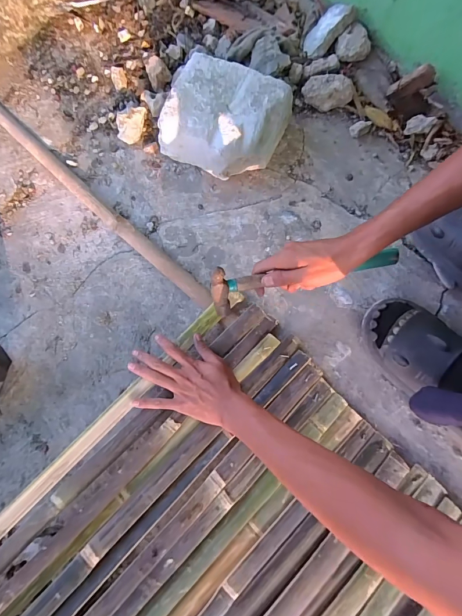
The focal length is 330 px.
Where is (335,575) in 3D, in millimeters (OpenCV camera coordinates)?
(144, 378, 493)

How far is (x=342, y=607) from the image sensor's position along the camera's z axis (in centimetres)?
48.3

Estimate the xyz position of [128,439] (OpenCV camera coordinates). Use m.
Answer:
(-0.164, 0.207, 0.517)

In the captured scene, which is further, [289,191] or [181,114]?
[289,191]

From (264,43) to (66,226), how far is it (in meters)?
0.587

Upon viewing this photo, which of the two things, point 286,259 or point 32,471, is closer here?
point 286,259

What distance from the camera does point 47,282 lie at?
0.631 m

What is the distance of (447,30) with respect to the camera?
64.2cm

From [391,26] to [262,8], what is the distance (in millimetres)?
303

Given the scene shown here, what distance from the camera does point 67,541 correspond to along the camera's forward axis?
47.3cm

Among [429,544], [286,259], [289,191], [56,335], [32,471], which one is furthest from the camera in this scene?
[289,191]

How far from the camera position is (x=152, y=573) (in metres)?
0.467

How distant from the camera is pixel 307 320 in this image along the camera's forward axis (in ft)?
2.024

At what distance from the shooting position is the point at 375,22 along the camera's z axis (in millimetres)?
714

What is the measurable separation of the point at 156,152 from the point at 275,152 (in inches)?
10.41

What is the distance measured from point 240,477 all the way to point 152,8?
41.14 inches

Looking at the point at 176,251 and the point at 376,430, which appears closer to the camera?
the point at 376,430

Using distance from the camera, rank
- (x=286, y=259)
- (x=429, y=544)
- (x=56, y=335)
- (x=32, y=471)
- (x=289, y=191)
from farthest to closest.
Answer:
1. (x=289, y=191)
2. (x=56, y=335)
3. (x=32, y=471)
4. (x=286, y=259)
5. (x=429, y=544)

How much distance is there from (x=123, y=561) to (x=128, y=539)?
2.9 centimetres

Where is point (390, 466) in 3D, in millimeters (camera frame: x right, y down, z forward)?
(241, 241, 534)

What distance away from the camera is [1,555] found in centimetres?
45.4

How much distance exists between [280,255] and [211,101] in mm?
379

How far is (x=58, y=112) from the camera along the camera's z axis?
73.9 centimetres
